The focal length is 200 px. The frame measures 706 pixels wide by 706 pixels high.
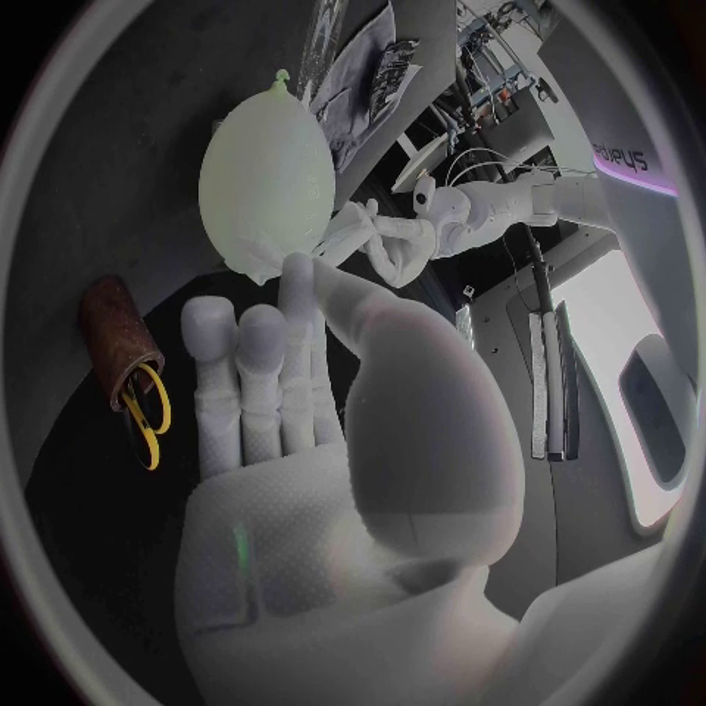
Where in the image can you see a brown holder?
(116, 336)

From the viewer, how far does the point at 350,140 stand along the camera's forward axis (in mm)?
340

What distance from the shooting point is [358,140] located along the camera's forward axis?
351 mm
